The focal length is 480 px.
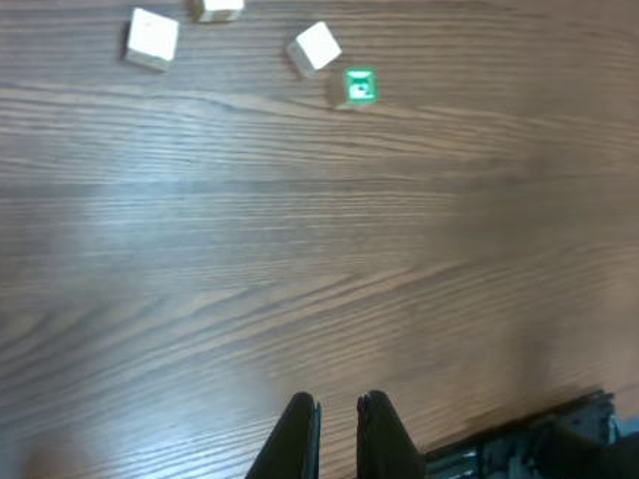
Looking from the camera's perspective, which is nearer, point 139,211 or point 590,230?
point 139,211

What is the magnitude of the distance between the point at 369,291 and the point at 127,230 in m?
0.227

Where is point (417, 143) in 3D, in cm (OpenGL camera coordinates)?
(10.1, 9.8, -48.6)

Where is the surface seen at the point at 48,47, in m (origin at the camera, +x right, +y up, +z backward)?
(-0.191, 0.136, -0.341)

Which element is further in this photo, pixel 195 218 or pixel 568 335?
pixel 568 335

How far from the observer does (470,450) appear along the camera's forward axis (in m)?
0.511

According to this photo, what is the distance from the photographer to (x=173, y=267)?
38.4cm

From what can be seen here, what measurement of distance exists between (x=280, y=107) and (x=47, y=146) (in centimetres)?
18.3

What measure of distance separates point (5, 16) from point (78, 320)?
216 mm

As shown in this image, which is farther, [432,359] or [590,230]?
[590,230]

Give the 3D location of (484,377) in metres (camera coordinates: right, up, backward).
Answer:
(0.192, -0.160, -0.541)

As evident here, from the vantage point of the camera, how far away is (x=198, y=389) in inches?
15.58

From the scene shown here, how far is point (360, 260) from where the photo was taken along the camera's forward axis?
1.513 feet

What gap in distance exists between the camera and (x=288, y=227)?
1.400ft

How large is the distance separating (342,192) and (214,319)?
16.5 cm

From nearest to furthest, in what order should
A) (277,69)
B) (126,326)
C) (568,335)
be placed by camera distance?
(126,326)
(277,69)
(568,335)

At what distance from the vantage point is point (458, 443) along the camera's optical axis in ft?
1.720

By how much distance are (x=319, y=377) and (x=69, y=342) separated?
0.214m

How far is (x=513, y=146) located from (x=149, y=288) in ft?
1.394

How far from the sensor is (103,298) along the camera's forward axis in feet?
1.187

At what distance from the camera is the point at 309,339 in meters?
0.440

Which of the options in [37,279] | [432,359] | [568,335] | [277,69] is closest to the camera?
[37,279]

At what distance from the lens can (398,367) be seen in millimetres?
486
